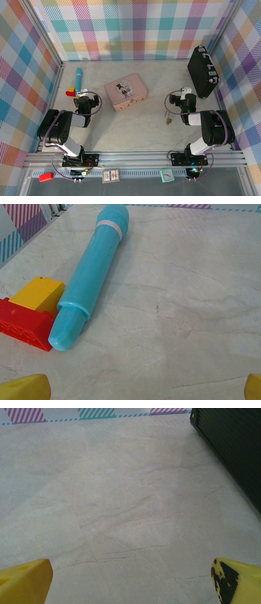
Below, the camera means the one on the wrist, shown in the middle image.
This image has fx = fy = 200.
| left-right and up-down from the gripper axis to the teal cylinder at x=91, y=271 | left 5.6 cm, up 2.1 cm |
